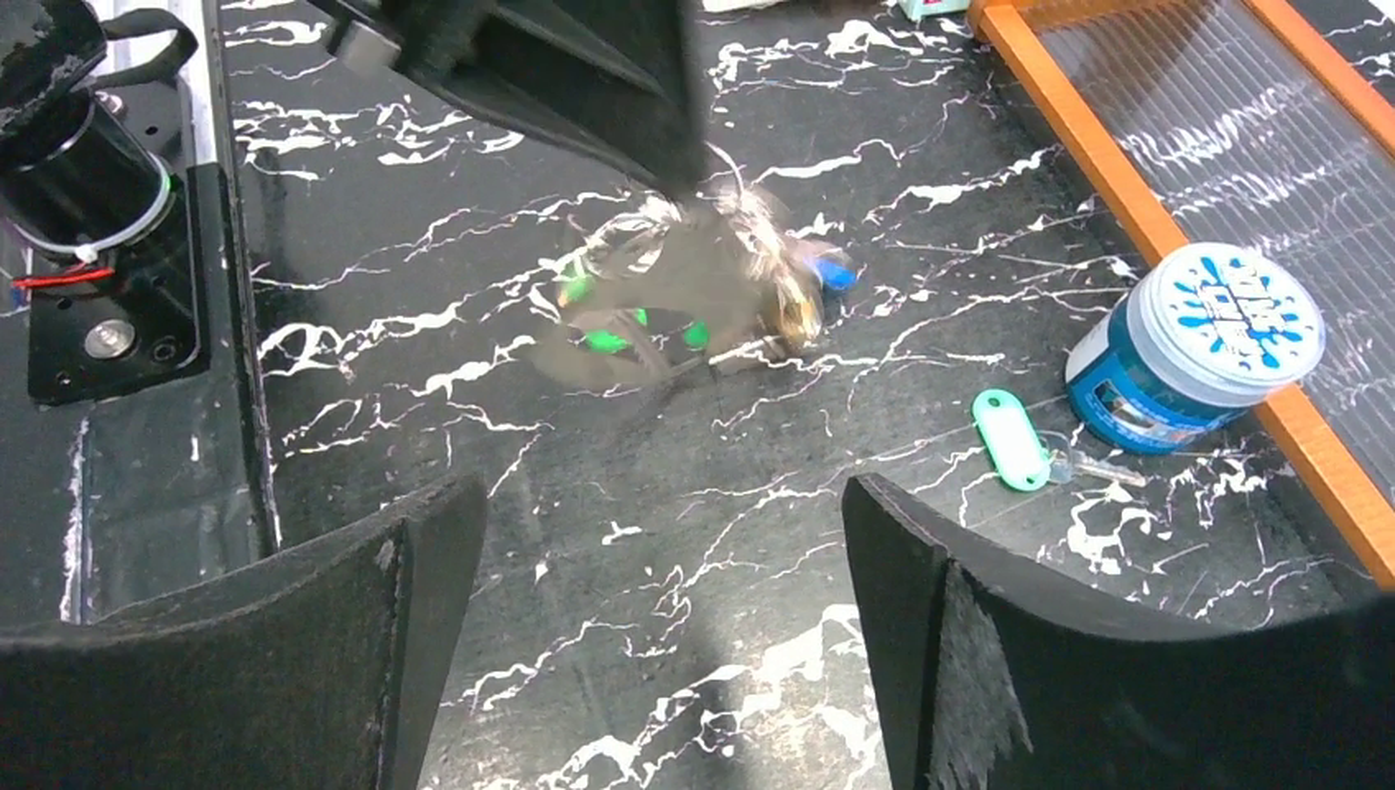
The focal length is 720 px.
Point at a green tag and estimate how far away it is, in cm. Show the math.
Position in the image: (1019, 456)
Edges: (986, 390), (1035, 489)
Size in pixels = sqrt((1035 - 986)**2 + (489 - 390)**2) = 110 px
True size ~ 4.9 cm
Distance = focal length * true size / size in pixels = 720 * 4.9 / 110 = 32.1 cm
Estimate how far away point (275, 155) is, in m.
0.371
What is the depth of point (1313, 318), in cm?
26.7
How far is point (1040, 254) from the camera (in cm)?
36.3
